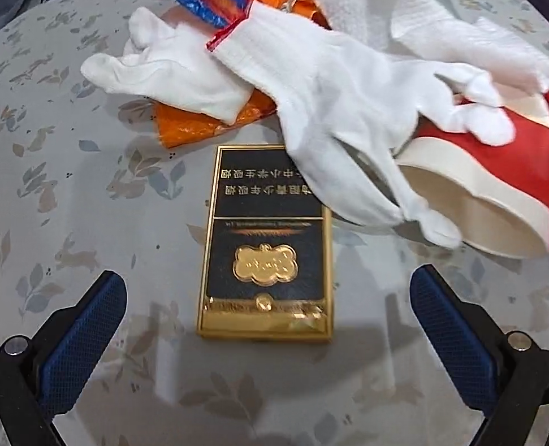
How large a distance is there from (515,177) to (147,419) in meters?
0.198

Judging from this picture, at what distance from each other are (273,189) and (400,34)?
0.345 feet

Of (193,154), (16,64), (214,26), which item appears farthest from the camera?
(16,64)

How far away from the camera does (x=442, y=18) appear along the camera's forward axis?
5.59 inches

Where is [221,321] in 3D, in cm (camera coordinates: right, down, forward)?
(-2.1, 4.1, 13.8)

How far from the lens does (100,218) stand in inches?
6.75

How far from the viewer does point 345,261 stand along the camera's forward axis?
15.8 centimetres

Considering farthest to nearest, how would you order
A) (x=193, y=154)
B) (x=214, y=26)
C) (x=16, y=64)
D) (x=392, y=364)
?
(x=16, y=64) → (x=193, y=154) → (x=214, y=26) → (x=392, y=364)

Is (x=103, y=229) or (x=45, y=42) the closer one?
(x=103, y=229)

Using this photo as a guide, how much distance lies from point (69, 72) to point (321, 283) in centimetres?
25.6

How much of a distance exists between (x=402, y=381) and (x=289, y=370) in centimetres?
4.9

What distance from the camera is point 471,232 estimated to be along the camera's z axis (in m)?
0.147

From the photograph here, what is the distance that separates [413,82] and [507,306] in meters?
0.120

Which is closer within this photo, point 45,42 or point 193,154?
point 193,154

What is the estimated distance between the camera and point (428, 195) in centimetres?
14.9

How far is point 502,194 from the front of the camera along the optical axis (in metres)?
0.130

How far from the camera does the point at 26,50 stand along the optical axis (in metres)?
0.262

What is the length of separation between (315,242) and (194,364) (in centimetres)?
7.6

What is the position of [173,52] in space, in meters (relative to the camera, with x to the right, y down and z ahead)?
(-0.050, -0.083, 0.151)

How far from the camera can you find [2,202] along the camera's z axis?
0.179 metres

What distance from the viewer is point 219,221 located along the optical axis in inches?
6.09

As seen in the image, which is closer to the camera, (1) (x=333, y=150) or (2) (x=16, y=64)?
(1) (x=333, y=150)

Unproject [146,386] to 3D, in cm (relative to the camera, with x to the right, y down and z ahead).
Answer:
(-5.6, 7.6, 13.7)
